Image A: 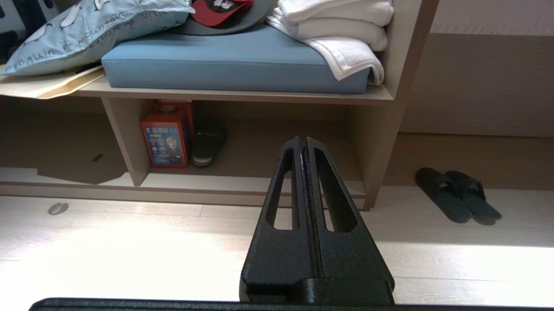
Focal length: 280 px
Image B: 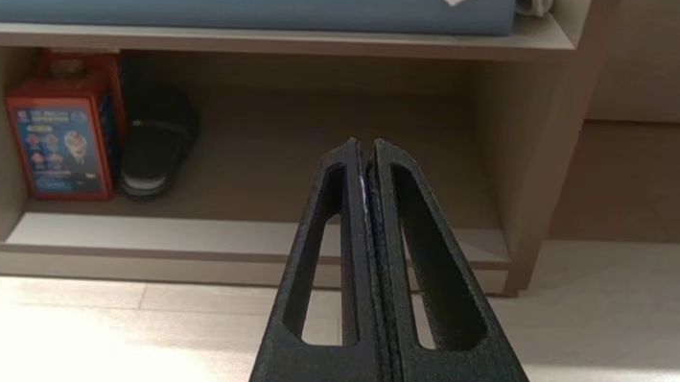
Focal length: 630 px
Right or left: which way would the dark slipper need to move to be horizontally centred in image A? left
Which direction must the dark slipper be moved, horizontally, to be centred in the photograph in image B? right
